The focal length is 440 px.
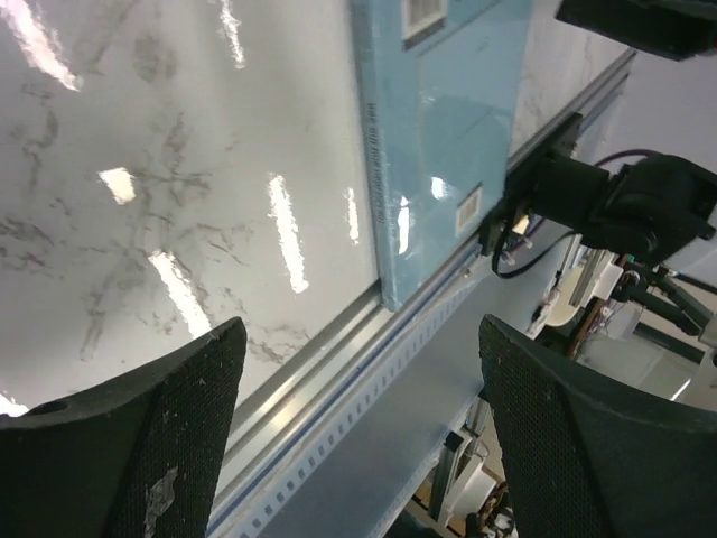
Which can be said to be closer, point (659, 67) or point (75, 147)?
point (75, 147)

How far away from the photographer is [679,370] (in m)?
4.311

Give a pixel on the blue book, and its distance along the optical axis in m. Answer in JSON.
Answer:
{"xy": [448, 113], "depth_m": 0.238}

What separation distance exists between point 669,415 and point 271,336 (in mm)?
184

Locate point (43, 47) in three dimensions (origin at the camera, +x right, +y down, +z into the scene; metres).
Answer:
(-0.075, -0.052, 0.101)

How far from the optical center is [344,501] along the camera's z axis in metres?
0.445

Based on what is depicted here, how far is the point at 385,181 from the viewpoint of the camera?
0.221m

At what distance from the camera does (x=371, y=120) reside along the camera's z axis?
0.650 feet

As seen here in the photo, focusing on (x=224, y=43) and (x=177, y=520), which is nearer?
(x=177, y=520)

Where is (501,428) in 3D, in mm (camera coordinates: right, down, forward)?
(39, 45, 125)

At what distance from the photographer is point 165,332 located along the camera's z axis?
0.168 meters

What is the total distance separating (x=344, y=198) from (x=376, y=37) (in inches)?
2.99

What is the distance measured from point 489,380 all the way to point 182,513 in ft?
0.303

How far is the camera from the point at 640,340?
13.852 feet

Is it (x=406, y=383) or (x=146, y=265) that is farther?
(x=406, y=383)

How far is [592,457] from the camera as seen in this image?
0.075 metres

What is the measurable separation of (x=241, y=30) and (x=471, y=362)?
0.565m

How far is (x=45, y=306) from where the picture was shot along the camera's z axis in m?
0.128
